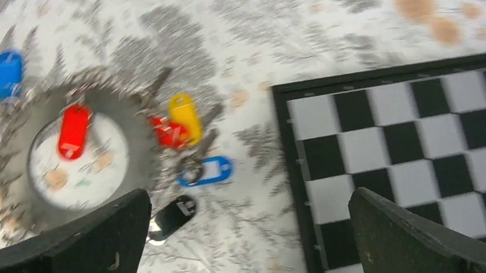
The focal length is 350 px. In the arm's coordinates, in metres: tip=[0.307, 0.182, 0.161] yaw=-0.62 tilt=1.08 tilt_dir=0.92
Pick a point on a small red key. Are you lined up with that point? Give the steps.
Small red key: pixel (76, 114)
Spot straight below the gripper: (242, 211)
Error right in the image ≈ -0.144 m
Error up in the image ≈ 0.083 m
Image right, in the arm's axes = (cos(yaw), sin(yaw)) = (cos(-0.62), sin(-0.62)) = (0.814, -0.581)
Image up, in the arm's axes = (-sin(yaw), cos(yaw)) = (0.581, 0.814)
Move = error right × image right + error up × image up = -0.144 × (0.814, -0.581) + 0.083 × (0.581, 0.814) = (-0.069, 0.151) m
Target = tip + move = (0.307, 0.182) + (-0.069, 0.151) = (0.238, 0.333) m
Distance to move = √((-0.069)² + 0.151²) = 0.166 m
Lined up (within 0.02 m)? 0.166 ≥ 0.02, so no
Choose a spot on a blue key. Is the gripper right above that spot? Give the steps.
Blue key: pixel (10, 59)
Spot straight below the gripper: (242, 211)
Error right in the image ≈ -0.210 m
Error up in the image ≈ 0.135 m
Image right, in the arm's axes = (cos(yaw), sin(yaw)) = (cos(-0.62), sin(-0.62)) = (0.814, -0.581)
Image up, in the arm's axes = (-sin(yaw), cos(yaw)) = (0.581, 0.814)
Move = error right × image right + error up × image up = -0.210 × (0.814, -0.581) + 0.135 × (0.581, 0.814) = (-0.093, 0.232) m
Target = tip + move = (0.307, 0.182) + (-0.093, 0.232) = (0.214, 0.414) m
Distance to move = √((-0.093)² + 0.232²) = 0.250 m
Lined up (within 0.02 m)? 0.250 ≥ 0.02, so no
